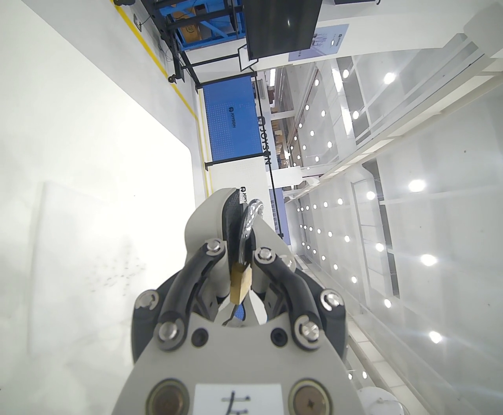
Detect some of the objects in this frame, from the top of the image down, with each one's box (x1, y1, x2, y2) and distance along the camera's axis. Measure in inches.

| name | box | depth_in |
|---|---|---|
| black monitor | [242, 0, 322, 60] | 77.6 |
| blue metal rack | [159, 0, 246, 51] | 95.3 |
| blue poster | [288, 24, 349, 62] | 102.5 |
| blue perforated panel | [204, 77, 263, 161] | 125.9 |

